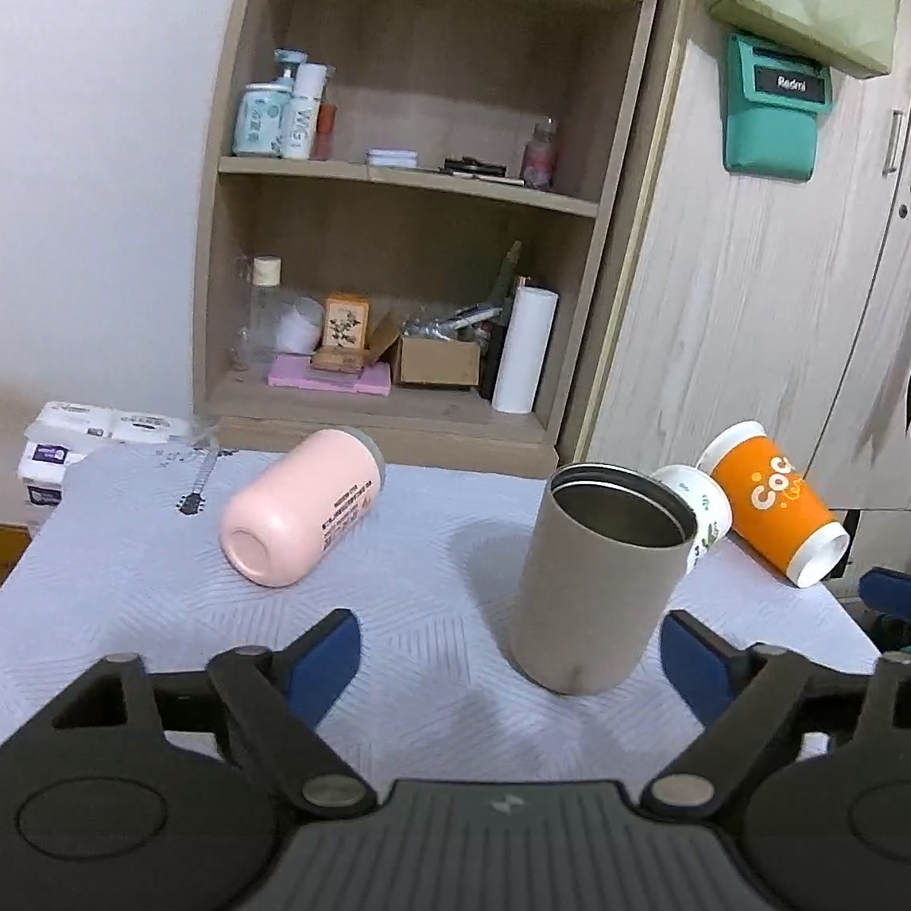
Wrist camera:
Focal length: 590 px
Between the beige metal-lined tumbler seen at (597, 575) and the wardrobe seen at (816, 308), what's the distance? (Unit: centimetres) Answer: 65.9
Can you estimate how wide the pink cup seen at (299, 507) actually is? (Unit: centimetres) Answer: 5.9
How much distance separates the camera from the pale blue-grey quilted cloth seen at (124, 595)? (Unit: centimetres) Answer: 27.8
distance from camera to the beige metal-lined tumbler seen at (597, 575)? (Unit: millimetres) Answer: 254
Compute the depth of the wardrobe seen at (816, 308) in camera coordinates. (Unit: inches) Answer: 27.9
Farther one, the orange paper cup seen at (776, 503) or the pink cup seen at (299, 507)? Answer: orange paper cup
